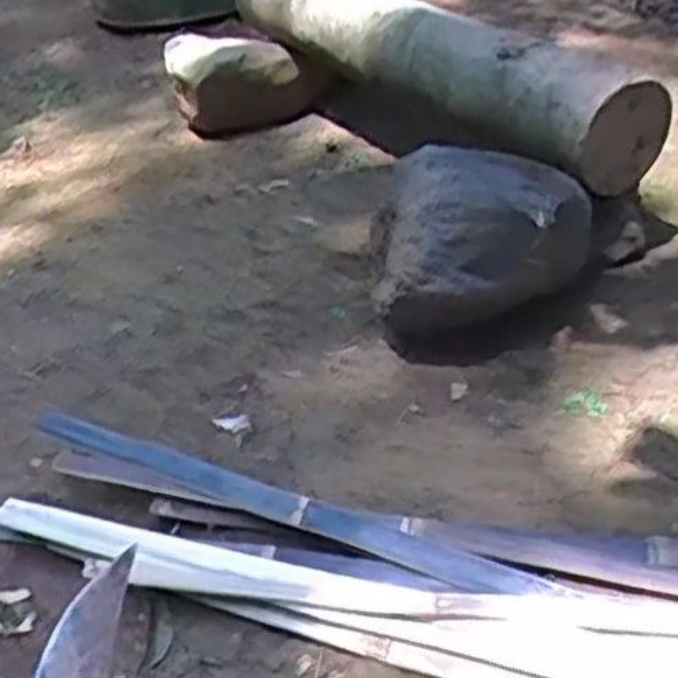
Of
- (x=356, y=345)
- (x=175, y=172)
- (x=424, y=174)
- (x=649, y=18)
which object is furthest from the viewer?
(x=649, y=18)

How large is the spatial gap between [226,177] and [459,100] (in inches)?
20.49

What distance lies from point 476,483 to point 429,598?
17.6 cm

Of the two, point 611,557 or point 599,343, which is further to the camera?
point 599,343

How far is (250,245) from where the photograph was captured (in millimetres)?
1551

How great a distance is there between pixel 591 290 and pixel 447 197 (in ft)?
0.941

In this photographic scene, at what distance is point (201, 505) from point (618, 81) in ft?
2.427

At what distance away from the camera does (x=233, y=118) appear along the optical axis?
1.891 metres

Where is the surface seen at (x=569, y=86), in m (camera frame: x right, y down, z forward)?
(0.303, -0.331, 1.266)

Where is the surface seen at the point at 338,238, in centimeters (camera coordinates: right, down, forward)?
(-0.1, -15.6, 149.8)

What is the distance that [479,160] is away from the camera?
1.164m

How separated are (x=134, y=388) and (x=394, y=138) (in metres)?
0.736

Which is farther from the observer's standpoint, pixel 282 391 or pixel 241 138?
pixel 241 138

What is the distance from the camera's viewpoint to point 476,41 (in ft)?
4.563

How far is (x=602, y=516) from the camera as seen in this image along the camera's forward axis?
95.7 centimetres

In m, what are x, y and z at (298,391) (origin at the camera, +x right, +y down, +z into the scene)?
(-0.050, 0.065, 1.185)

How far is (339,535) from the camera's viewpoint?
936 mm

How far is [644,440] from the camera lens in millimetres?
1042

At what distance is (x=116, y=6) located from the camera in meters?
2.687

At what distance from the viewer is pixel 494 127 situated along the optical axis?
137.6 cm

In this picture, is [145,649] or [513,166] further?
[513,166]

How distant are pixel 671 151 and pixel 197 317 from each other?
828 mm

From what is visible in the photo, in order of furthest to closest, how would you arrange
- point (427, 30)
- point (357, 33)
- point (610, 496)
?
point (357, 33) > point (427, 30) > point (610, 496)
